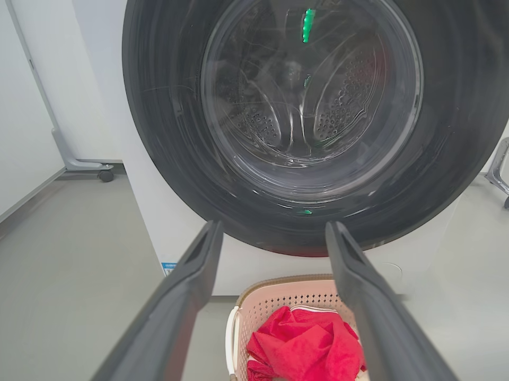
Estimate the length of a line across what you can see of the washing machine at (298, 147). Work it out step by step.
Real size ~ 50.8 cm
Edge pixels: (120, 147), (494, 147)
Apparent size = 494 - 120 = 374 px
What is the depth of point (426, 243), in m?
0.500
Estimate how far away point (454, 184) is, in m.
0.337
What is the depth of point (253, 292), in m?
0.465
